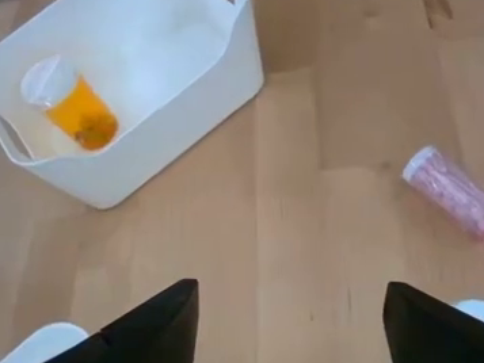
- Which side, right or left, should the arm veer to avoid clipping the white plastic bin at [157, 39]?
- right
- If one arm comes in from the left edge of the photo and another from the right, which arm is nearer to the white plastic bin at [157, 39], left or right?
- left
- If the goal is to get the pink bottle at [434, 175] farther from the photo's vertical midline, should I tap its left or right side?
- left
